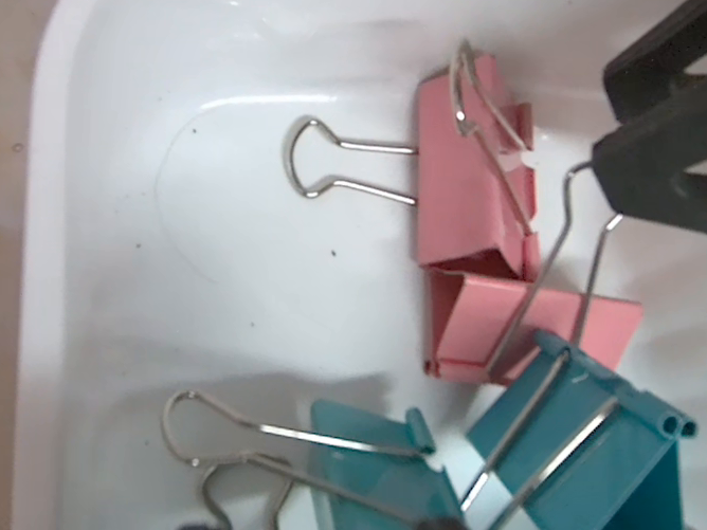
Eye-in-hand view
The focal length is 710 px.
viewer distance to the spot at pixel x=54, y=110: 10.6 cm
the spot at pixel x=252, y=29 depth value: 16.3 cm
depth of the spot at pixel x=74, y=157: 11.1 cm
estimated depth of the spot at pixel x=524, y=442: 16.4 cm
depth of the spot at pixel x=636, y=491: 14.6 cm
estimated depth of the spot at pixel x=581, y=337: 18.5 cm
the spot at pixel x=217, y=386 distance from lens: 16.7 cm
